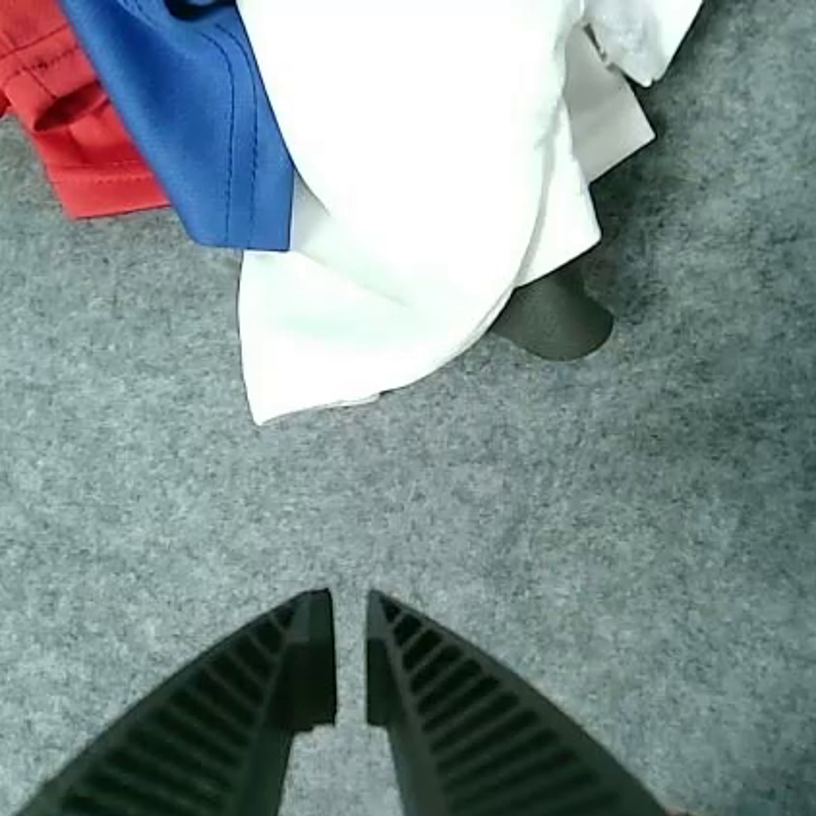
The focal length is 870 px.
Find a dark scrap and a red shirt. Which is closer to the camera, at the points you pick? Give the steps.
Dark scrap: at (552, 321), depth: about 18.9 cm
Red shirt: at (29, 89), depth: about 23.0 cm
Comparison: 18.9 < 23.0
Answer: dark scrap
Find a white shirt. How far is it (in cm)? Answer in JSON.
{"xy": [428, 176], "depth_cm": 17.8}
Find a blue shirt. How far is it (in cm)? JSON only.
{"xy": [184, 118], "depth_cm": 21.0}
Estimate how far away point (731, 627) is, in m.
0.228
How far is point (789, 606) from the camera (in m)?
0.225
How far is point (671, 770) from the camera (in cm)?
23.1
